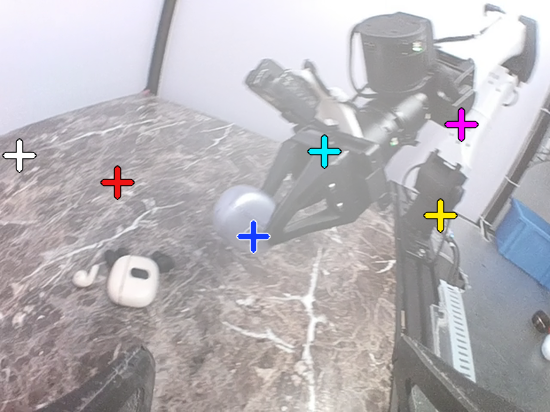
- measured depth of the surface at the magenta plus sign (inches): 15.5
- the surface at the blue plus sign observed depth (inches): 9.1
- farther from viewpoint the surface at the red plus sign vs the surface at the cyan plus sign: surface at the red plus sign
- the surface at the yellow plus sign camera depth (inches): 17.8
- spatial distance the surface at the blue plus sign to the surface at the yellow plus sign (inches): 15.0
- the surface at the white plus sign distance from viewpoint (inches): 13.8
